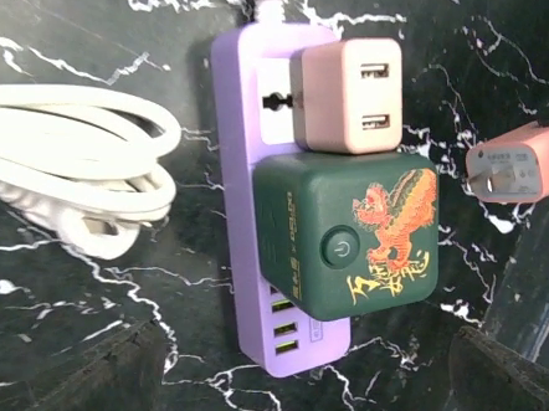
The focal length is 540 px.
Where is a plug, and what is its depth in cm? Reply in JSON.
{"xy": [347, 73], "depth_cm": 19.0}
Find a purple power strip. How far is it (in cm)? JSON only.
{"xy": [291, 344], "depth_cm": 26.2}
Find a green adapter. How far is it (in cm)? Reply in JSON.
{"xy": [343, 205], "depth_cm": 18.3}
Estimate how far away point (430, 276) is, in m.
0.21
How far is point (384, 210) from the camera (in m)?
0.19
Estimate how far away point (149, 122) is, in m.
0.23
